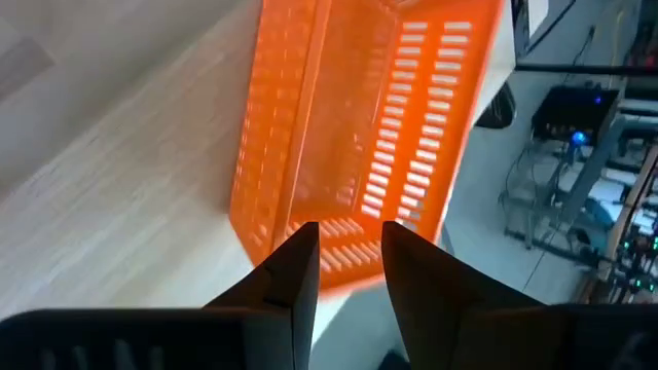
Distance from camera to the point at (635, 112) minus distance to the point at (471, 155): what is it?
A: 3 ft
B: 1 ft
A

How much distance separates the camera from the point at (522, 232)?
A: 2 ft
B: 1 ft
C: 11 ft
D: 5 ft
C

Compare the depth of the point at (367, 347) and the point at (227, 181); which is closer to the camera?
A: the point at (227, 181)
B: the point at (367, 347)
A

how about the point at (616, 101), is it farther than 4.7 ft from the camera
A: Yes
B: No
A

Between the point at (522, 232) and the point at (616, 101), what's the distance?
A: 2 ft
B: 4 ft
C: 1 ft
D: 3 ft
B

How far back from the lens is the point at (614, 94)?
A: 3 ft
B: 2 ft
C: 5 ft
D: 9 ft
D

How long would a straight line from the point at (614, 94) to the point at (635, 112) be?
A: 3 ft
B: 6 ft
A

